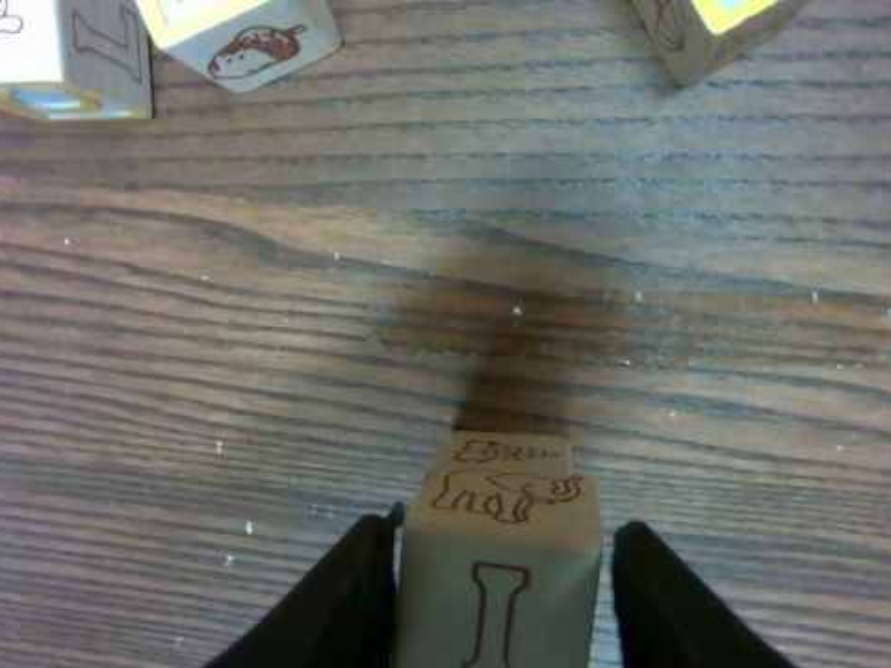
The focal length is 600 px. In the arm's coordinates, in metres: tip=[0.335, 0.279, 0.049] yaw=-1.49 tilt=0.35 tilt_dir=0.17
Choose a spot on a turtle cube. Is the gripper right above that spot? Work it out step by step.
Turtle cube: pixel (45, 58)
Where the gripper would land: (518, 552)
Offset right in the image ≈ -0.097 m
Offset up in the image ≈ 0.087 m
Image right, in the arm's axes = (cos(yaw), sin(yaw)) = (cos(-1.49), sin(-1.49)) = (0.081, -0.997)
Image up, in the arm's axes = (-sin(yaw), cos(yaw)) = (0.997, 0.081)
Move = offset right × image right + offset up × image up = -0.097 × (0.081, -0.997) + 0.087 × (0.997, 0.081) = (0.079, 0.104) m
Goal = tip + move = (0.335, 0.279) + (0.079, 0.104) = (0.414, 0.383) m
Length of the move = √(0.079² + 0.104²) = 0.131 m
Lined up (within 0.02 m)? 0.131 ≥ 0.02, so no
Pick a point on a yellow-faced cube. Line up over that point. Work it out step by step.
Yellow-faced cube: pixel (704, 30)
Where the gripper would land: (518, 552)
Offset right in the image ≈ 0.033 m
Offset up in the image ≈ 0.090 m
Image right, in the arm's axes = (cos(yaw), sin(yaw)) = (cos(-1.49), sin(-1.49)) = (0.081, -0.997)
Image up, in the arm's axes = (-sin(yaw), cos(yaw)) = (0.997, 0.081)
Move = offset right × image right + offset up × image up = 0.033 × (0.081, -0.997) + 0.090 × (0.997, 0.081) = (0.092, -0.026) m
Goal = tip + move = (0.335, 0.279) + (0.092, -0.026) = (0.427, 0.253) m
Length of the move = √(0.092² + (-0.026)²) = 0.096 m
Lined up already (within 0.02 m)? 0.096 ≥ 0.02, so no
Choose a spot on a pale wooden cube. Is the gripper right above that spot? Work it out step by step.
Pale wooden cube: pixel (242, 39)
Where the gripper would land: (518, 552)
Offset right in the image ≈ -0.060 m
Offset up in the image ≈ 0.093 m
Image right, in the arm's axes = (cos(yaw), sin(yaw)) = (cos(-1.49), sin(-1.49)) = (0.081, -0.997)
Image up, in the arm's axes = (-sin(yaw), cos(yaw)) = (0.997, 0.081)
Move = offset right × image right + offset up × image up = -0.060 × (0.081, -0.997) + 0.093 × (0.997, 0.081) = (0.088, 0.067) m
Goal = tip + move = (0.335, 0.279) + (0.088, 0.067) = (0.423, 0.346) m
Length of the move = √(0.088² + 0.067²) = 0.111 m
Lined up (within 0.02 m)? 0.111 ≥ 0.02, so no
